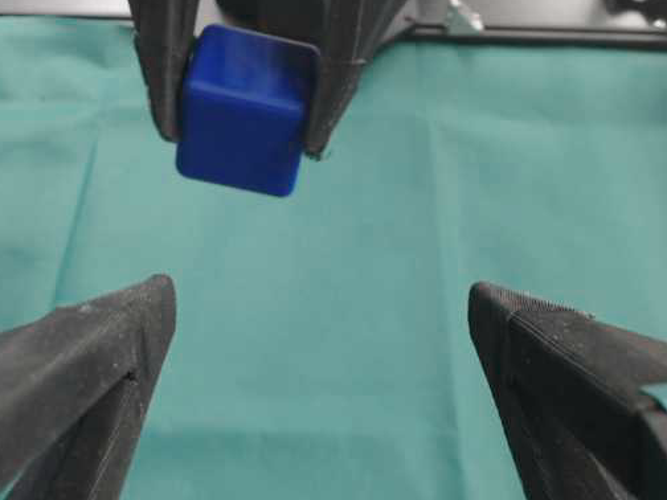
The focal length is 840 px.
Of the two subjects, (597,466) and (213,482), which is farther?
(213,482)

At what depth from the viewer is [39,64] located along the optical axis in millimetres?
639

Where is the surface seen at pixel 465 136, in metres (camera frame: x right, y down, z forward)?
(0.096, -0.082, 0.616)

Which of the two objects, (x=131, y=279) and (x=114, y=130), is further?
(x=114, y=130)

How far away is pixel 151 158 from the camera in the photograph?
1.926 ft

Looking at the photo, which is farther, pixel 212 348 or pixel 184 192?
pixel 184 192

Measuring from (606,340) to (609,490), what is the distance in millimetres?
25

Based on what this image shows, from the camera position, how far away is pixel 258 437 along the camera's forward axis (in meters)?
0.46

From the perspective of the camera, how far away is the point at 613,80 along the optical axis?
0.67 m

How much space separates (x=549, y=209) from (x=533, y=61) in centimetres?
15.5

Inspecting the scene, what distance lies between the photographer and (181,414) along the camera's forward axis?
46.5 centimetres

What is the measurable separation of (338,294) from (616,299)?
0.574ft

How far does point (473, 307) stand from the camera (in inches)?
6.49

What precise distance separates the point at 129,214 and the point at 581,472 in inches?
18.09

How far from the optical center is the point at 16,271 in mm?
519

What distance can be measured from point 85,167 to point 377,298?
22.4 centimetres

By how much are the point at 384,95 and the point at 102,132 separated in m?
0.21

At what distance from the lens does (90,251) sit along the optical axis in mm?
533

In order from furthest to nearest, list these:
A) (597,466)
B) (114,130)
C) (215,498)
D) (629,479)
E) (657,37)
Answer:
(657,37)
(114,130)
(215,498)
(597,466)
(629,479)

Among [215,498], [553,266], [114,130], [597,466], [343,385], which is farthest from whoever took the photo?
[114,130]

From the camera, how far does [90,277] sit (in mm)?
520

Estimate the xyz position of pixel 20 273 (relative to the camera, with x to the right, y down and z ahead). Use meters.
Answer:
(-0.194, 0.014, 0.519)

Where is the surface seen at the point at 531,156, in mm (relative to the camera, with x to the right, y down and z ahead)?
(142, -67, 608)
